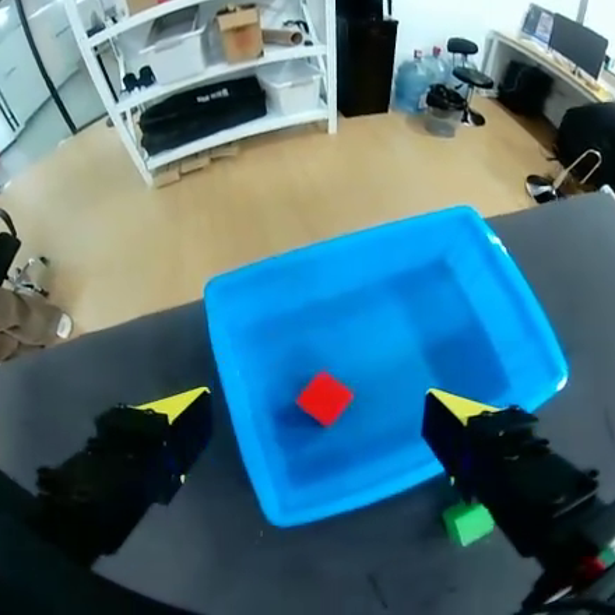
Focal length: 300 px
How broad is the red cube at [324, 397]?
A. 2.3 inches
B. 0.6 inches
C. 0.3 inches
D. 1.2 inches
D
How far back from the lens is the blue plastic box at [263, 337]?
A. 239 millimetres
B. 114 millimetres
A
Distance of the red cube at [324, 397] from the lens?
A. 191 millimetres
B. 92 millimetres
A
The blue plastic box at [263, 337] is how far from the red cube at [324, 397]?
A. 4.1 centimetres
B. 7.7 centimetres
B
